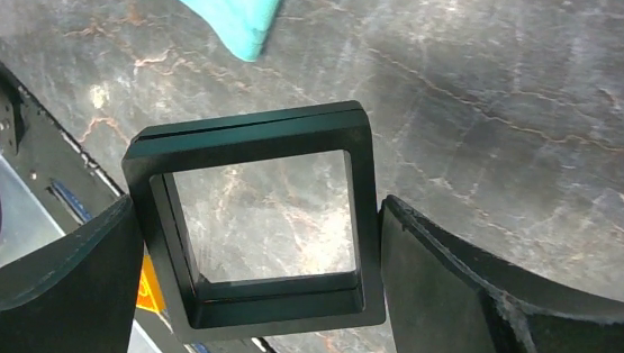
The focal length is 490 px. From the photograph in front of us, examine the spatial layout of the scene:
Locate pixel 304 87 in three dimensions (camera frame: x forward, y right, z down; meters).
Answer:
(0.202, -0.004, -0.037)

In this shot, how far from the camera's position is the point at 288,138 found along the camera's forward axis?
130mm

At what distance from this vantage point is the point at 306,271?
24.5 centimetres

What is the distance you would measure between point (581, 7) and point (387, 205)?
74mm

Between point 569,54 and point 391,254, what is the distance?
7.4cm

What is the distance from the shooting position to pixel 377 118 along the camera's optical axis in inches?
7.32

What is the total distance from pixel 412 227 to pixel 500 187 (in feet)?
0.203

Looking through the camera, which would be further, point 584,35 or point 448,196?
point 448,196

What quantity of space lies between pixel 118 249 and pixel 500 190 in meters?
0.121

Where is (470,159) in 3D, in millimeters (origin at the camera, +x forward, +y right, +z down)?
(169, 53, -6)

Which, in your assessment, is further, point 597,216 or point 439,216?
point 439,216

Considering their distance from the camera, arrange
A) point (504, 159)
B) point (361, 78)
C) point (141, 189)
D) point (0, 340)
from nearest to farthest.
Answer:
point (0, 340)
point (141, 189)
point (504, 159)
point (361, 78)

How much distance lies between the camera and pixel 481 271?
9.1 cm

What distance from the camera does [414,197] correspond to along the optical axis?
189 mm

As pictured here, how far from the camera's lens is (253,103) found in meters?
0.224

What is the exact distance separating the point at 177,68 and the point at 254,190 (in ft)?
0.253

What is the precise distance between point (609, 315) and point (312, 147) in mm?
81

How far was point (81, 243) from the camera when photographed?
100mm

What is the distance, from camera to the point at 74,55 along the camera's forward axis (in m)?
0.315

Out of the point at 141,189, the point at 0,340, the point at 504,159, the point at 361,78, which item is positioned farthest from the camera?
the point at 361,78

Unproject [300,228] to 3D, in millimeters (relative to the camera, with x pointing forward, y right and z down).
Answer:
(236, -6, 25)

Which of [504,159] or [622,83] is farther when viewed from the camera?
[504,159]

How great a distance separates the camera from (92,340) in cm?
9.9
